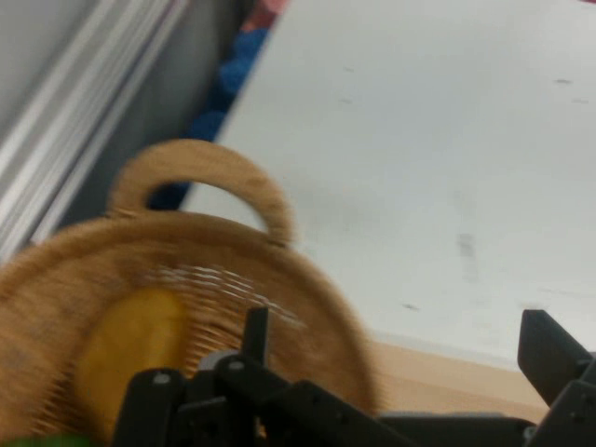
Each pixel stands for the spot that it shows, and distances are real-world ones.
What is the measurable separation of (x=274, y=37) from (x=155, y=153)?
9.66 inches

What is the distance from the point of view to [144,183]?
0.301 m

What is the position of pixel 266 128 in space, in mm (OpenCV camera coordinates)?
(-26, -76, 455)

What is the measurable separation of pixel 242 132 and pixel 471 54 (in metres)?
0.208

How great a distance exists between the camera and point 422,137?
1.473ft

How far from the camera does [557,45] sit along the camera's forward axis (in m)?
0.488

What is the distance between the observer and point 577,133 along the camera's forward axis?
448mm

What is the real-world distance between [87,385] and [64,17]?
36.3 cm

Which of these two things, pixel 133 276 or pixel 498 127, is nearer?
pixel 133 276

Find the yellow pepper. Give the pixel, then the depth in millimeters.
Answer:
(125, 348), 315 millimeters

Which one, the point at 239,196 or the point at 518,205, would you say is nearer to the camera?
the point at 239,196

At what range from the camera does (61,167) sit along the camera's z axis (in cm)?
50.4

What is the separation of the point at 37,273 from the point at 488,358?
285 mm

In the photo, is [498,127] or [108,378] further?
[498,127]

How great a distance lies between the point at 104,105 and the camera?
0.535m

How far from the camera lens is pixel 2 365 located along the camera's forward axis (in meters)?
0.335

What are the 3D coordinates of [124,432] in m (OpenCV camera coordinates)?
(-0.032, 0.038, 0.104)

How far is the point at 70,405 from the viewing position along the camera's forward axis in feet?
1.133
